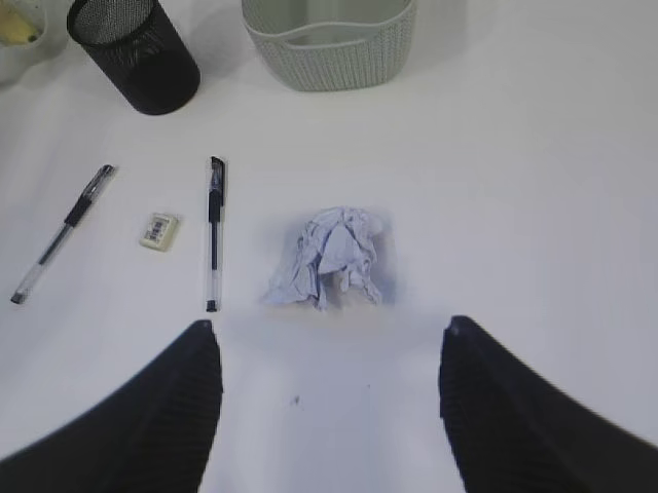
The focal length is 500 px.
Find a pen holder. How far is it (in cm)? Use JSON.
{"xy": [129, 36], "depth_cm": 42.6}
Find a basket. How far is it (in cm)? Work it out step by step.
Location: (323, 45)
Edge pixels: (256, 45), (409, 45)
Size in the image = 409 - 256 = 153 px
Actual size ≈ 13.3 cm
Distance from the camera = focal length * actual size / size in the image = 500 * 13.3 / 153 = 43.5 cm
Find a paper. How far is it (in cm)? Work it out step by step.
Location: (334, 243)
Edge pixels: (323, 309), (324, 211)
Size in the image = sqrt((324 - 323)^2 + (309 - 211)^2) = 98 px
Actual size ≈ 7.9 cm
Distance from the camera = focal length * actual size / size in the image = 500 * 7.9 / 98 = 40.3 cm
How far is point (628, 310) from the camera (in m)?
0.371
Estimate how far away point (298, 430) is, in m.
0.378
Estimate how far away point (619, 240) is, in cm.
39.1
